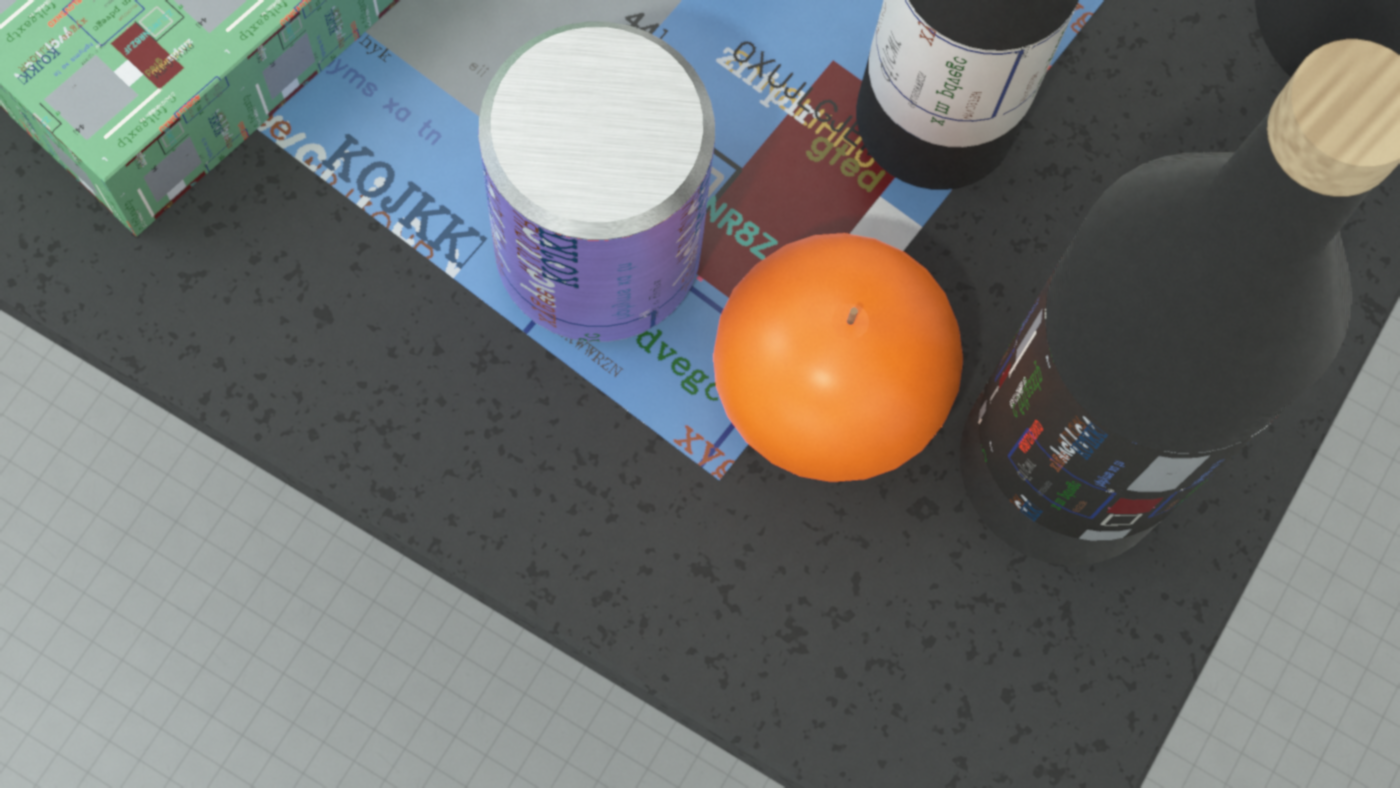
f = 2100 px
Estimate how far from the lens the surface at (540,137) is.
25.6 in

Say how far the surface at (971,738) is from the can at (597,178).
9.1 in

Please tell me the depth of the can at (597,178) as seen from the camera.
25.5 in

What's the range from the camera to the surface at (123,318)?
29.2 in

